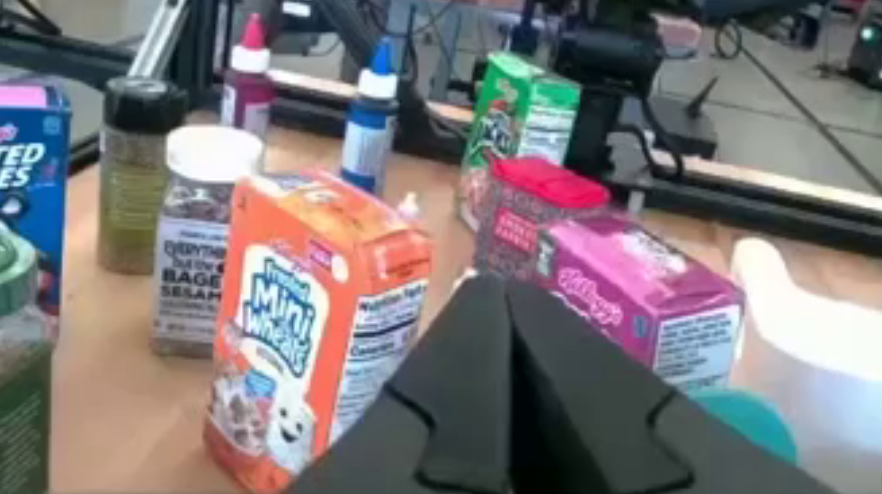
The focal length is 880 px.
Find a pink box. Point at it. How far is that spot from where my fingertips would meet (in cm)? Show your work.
Where the fingertips would meet: at (508, 322), depth ≈ 10.9 cm
Pink box: at (659, 300), depth ≈ 29.0 cm
Forward = object depth − fingertip depth = 29.0 − 10.9 = 18.1 cm
Right of the fingertips ≈ 6.8 cm
Down from the fingertips ≈ 2.4 cm
Straight-line distance = √(forward² + right² + down²) = √(18.1² + 6.8² + 2.4²) = 19.5 cm
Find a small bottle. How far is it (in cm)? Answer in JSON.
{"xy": [370, 120], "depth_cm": 61.8}
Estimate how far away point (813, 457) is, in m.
0.377
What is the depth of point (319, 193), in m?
0.320
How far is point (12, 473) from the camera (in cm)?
28.9
